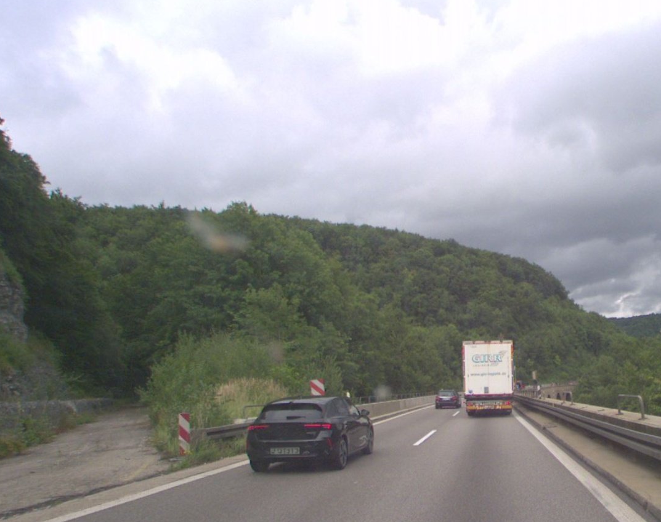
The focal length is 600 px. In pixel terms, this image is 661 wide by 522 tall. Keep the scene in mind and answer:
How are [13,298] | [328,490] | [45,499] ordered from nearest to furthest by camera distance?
[328,490] → [45,499] → [13,298]

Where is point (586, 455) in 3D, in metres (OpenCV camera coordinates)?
(5.04, 3.74, 10.73)

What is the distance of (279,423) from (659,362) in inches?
1177

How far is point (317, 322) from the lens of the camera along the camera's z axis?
5924 centimetres

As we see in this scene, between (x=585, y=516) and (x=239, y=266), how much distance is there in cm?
5051

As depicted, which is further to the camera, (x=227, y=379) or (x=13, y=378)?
(x=13, y=378)

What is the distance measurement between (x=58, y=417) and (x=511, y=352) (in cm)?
2605

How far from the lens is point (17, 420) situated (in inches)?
946

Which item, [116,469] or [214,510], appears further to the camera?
[116,469]

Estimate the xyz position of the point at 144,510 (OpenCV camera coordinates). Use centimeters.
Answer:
(-252, 344, 871)

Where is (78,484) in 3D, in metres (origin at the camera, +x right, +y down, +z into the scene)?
(-4.75, 4.35, 12.59)

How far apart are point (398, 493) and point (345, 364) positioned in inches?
1742

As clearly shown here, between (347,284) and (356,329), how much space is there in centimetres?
1507

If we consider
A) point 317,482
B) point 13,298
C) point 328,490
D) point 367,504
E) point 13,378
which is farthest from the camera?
point 13,298

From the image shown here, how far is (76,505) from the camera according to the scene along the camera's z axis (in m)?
10.0

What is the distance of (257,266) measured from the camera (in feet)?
187

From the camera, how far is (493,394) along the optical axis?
27952mm

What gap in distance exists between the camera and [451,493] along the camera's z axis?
841cm

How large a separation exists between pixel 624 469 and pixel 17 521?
8.93m

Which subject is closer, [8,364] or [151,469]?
[151,469]

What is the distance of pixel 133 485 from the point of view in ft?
38.6

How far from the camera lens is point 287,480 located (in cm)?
1072

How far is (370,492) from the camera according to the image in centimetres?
891
